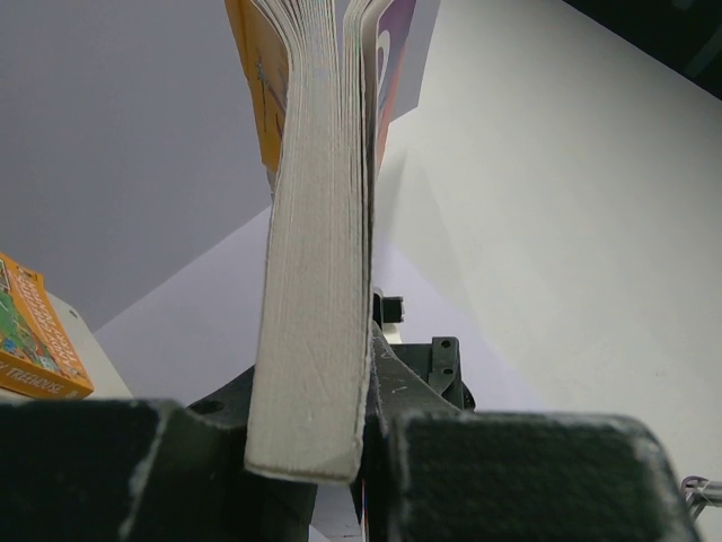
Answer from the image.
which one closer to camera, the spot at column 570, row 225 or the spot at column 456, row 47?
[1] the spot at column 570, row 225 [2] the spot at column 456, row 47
1

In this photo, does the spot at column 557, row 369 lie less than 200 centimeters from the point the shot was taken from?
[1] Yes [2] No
1

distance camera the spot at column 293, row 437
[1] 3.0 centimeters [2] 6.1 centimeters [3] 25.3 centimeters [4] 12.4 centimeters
2

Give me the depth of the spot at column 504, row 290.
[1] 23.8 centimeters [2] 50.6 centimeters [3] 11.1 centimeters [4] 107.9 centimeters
4

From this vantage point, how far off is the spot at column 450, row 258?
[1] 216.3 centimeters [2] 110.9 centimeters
2

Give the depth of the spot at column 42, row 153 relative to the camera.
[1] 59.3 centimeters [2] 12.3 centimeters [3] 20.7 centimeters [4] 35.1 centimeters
1

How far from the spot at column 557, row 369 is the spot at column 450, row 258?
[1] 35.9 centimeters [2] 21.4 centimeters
1

